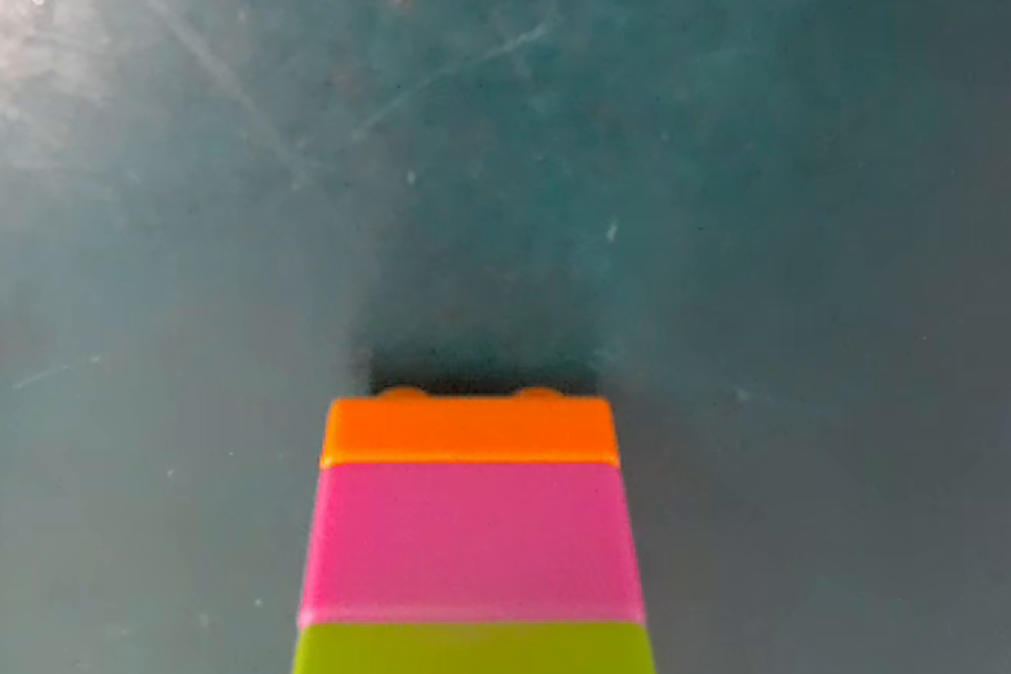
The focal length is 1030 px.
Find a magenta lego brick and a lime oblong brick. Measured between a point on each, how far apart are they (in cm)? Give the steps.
Magenta lego brick: pixel (439, 544), depth ≈ 9.9 cm
Lime oblong brick: pixel (367, 671), depth ≈ 8.8 cm
Offset across the image ≈ 0.9 cm
Depth offset = 9.9 - 8.8 = 1.1 cm
Distance = √(offset across the image² + depth offset²) = √(0.9² + 1.1²) = 1.4 cm
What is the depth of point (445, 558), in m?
0.098
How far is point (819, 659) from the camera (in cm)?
14.9
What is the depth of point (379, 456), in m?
0.110
